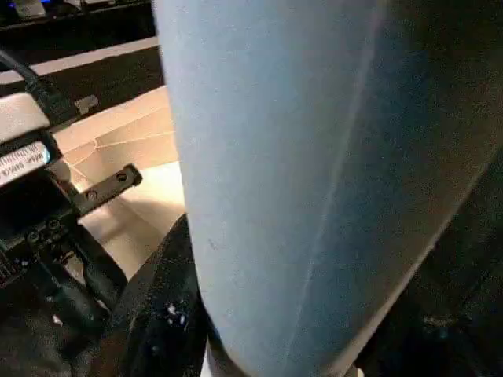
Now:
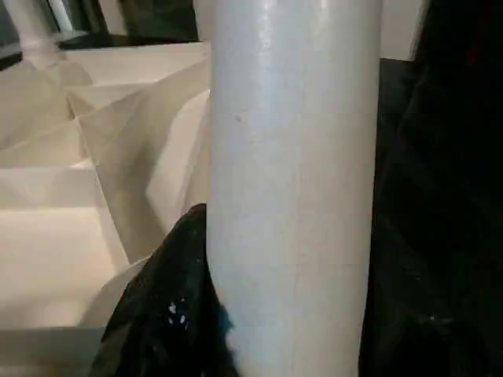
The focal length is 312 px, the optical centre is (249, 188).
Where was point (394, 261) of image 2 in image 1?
on the gripper
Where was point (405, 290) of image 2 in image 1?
on the gripper
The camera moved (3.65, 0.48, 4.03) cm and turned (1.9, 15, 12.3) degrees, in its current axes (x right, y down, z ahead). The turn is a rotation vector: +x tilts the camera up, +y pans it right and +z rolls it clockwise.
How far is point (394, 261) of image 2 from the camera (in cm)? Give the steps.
In image 1: it moves with the camera, so can't triangulate
Depth by eye ≈ 7.2 cm
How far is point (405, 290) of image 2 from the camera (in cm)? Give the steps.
In image 1: it moves with the camera, so can't triangulate
Depth by eye ≈ 6.5 cm
